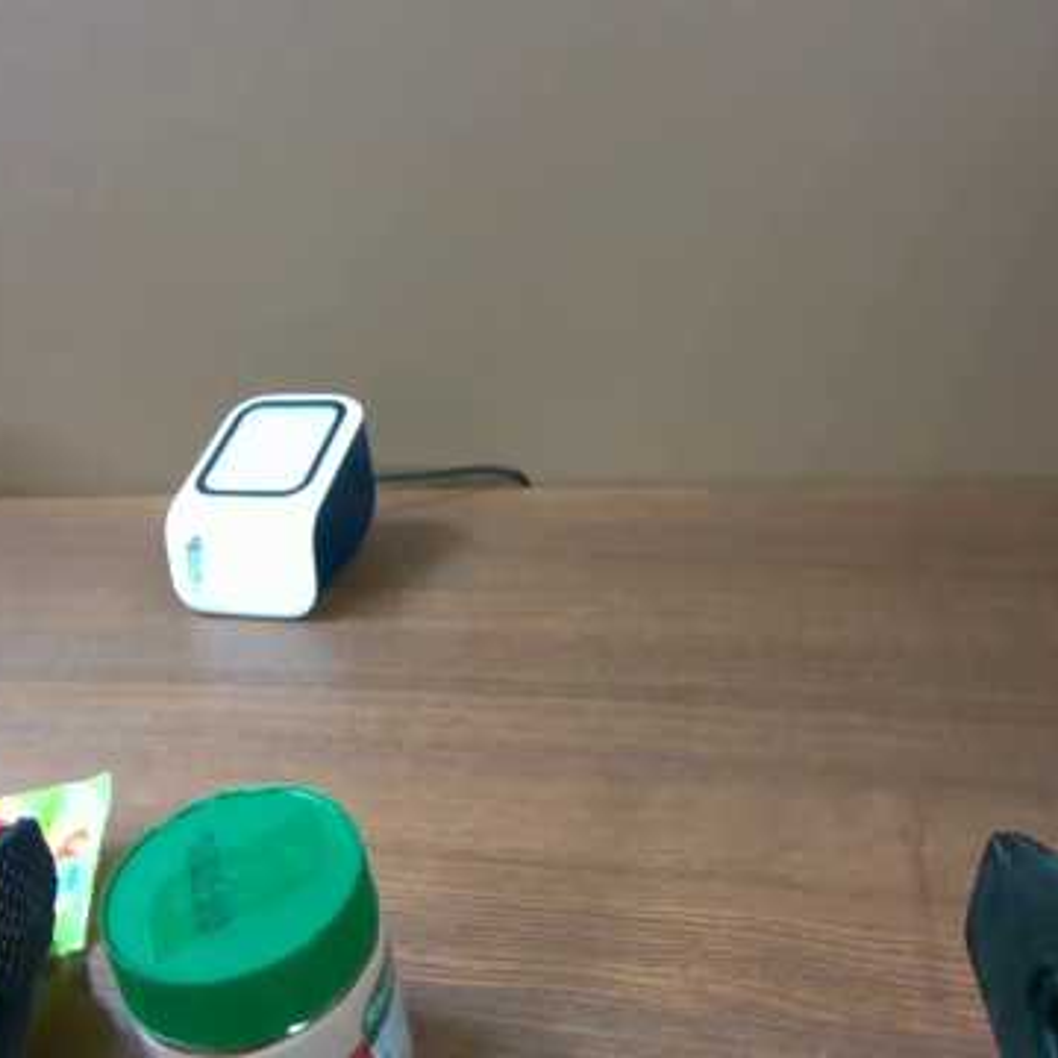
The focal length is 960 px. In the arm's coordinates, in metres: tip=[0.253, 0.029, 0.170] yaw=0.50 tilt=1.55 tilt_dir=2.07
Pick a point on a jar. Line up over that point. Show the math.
Jar: at (242, 915)
Going straight down, the gripper lands: below the picture
Offset right in the picture: about -0.073 m
Offset up in the picture: about 0.090 m
Picture right, in the arm's axes = (cos(yaw), sin(yaw)) = (cos(0.50), sin(0.50)) = (0.878, 0.479)
Picture up, in the arm's axes = (-sin(yaw), cos(yaw)) = (-0.479, 0.878)
Move = offset right * picture right + offset up * picture up = -0.073 * (0.878, 0.479) + 0.090 * (-0.479, 0.878) = (-0.107, 0.044) m
New position = tip + move = (0.253, 0.029) + (-0.107, 0.044) = (0.146, 0.073) m
Length of the move = sqrt((-0.107)^2 + 0.044^2) = 0.116 m
Lined up already (within 0.02 m)? 0.116 >= 0.02, so no
